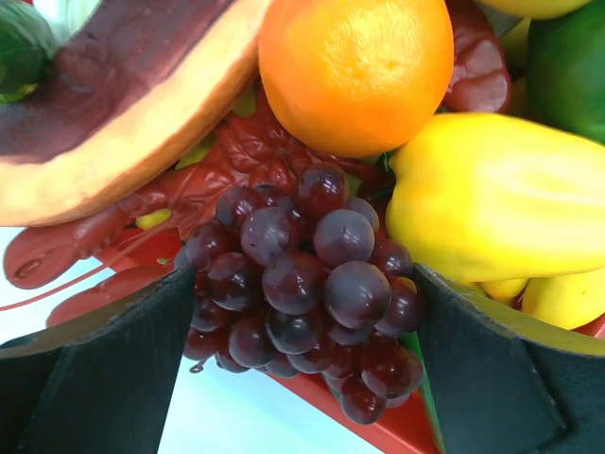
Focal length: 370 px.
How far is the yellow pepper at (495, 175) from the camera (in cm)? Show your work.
Physical size ≈ 6.7 cm
Endpoints: (495, 113), (495, 280)
Size in pixels = 280 - 113 = 167 px
Depth = focal length * physical size / size in pixels = 370 * 6.7 / 167 = 14.8 cm
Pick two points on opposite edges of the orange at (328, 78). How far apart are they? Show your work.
Physical size ≈ 7.2 cm
Endpoints: (261, 78), (450, 78)
Size in pixels = 450 - 261 = 189 px
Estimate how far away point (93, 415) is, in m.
0.07
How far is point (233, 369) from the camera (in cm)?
15.3
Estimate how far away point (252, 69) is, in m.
0.17
